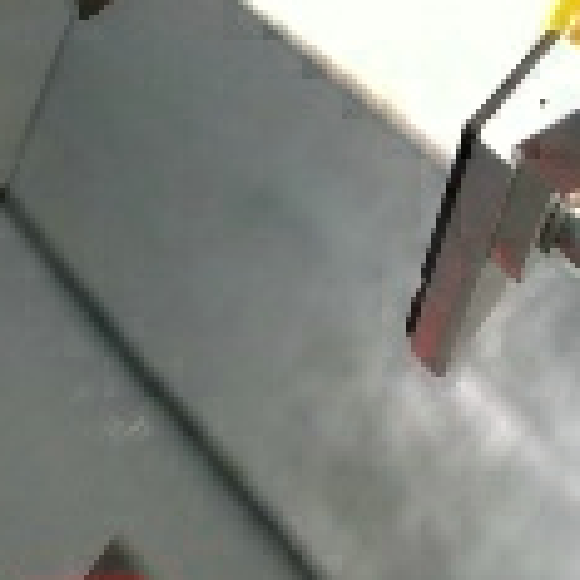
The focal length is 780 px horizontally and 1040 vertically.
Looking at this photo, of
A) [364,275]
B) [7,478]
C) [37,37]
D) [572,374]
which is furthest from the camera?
[37,37]

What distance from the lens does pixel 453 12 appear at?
22.62 inches

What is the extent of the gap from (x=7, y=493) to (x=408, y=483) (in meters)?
0.20

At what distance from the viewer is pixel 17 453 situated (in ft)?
1.20

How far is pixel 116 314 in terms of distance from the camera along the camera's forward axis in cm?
47.1

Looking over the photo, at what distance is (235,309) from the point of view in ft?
1.53

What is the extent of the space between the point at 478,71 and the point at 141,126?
0.808 feet

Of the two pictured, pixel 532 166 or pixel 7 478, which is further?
pixel 7 478

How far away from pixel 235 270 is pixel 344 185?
0.08 meters

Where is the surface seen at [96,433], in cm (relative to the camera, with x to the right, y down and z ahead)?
(-10.3, 5.7, 40.6)

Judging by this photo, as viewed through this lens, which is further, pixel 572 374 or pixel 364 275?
pixel 364 275

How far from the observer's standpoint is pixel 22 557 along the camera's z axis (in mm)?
324

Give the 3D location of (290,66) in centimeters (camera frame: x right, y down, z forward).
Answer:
(-0.1, -11.6, 54.0)

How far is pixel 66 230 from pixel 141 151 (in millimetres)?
65

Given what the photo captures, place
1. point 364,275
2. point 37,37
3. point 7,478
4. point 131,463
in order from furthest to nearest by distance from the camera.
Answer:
point 37,37, point 364,275, point 131,463, point 7,478

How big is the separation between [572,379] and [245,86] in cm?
25.1

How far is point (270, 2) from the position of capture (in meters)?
0.64

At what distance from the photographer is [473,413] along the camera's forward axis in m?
0.43

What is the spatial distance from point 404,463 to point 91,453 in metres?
0.17

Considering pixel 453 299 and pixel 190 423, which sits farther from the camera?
pixel 190 423

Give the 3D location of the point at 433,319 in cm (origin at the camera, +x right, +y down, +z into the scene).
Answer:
(2.2, 0.3, 12.5)

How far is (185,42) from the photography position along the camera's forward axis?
0.56 metres

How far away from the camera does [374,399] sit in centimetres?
43.8
